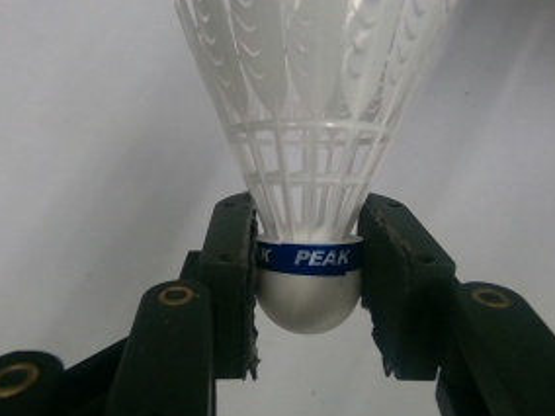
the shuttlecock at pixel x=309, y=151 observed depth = 3 inches
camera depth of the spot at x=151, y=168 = 9 inches
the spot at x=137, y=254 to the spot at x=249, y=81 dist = 7 inches
